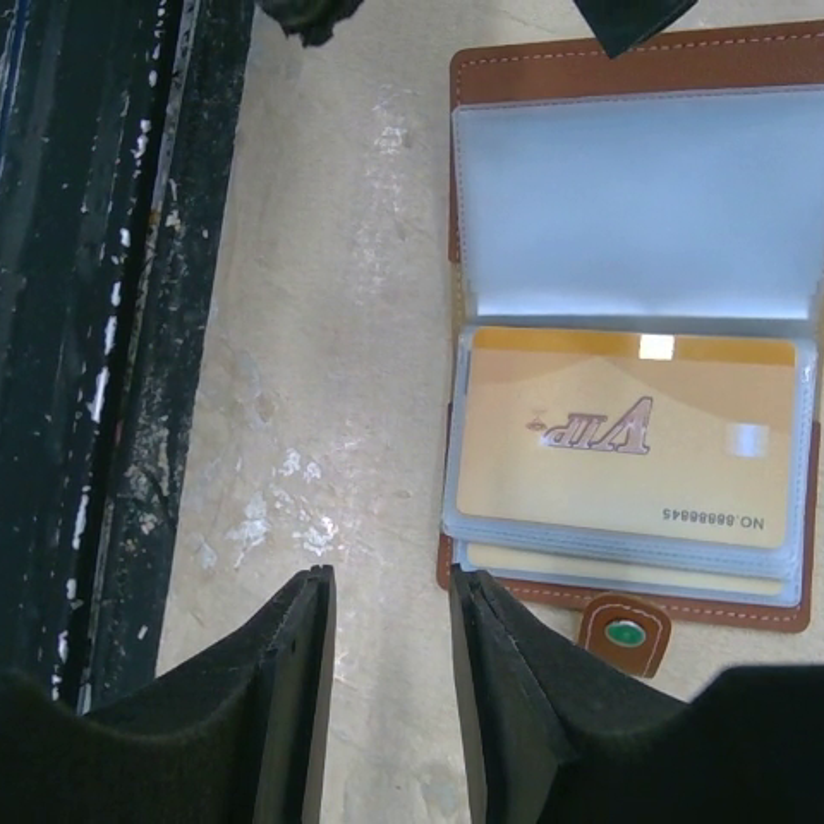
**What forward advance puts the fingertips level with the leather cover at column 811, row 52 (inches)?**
around 4.0 in

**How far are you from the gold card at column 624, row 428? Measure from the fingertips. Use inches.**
around 3.6 in

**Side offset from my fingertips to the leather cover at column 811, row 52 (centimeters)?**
right by 10.0 cm

